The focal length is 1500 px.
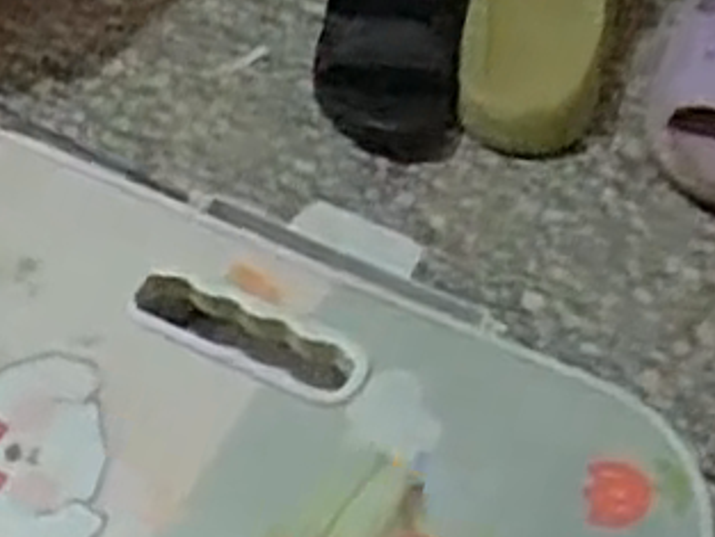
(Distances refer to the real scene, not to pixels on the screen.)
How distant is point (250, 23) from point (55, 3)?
5.11 inches

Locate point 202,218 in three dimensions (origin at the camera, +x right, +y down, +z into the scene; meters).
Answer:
(-0.064, -0.020, 0.618)

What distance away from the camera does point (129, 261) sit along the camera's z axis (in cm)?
59.7

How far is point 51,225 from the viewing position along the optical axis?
0.610m

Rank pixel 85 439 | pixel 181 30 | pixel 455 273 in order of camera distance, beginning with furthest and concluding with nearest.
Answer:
pixel 181 30
pixel 455 273
pixel 85 439

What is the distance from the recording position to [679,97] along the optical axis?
2.900ft

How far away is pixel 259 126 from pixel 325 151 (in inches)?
1.92

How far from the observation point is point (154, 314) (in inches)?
23.17

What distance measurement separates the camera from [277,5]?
101.0 centimetres

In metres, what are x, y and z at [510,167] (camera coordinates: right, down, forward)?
(0.092, -0.060, 0.912)

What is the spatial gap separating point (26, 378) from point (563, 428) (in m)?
0.204

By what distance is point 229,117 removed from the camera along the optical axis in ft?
3.141

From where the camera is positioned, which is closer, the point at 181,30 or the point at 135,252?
the point at 135,252

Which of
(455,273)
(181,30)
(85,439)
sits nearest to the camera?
(85,439)

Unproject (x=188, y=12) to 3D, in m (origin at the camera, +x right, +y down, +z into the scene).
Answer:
(-0.112, -0.169, 1.009)

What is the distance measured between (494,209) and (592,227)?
0.059 metres

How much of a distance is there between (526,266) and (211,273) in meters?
0.318

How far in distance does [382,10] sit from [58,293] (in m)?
0.384

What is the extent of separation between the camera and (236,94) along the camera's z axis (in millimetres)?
970

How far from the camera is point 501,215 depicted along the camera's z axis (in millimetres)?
897

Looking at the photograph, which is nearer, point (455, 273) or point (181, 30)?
point (455, 273)

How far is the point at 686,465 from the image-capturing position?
1.747 ft
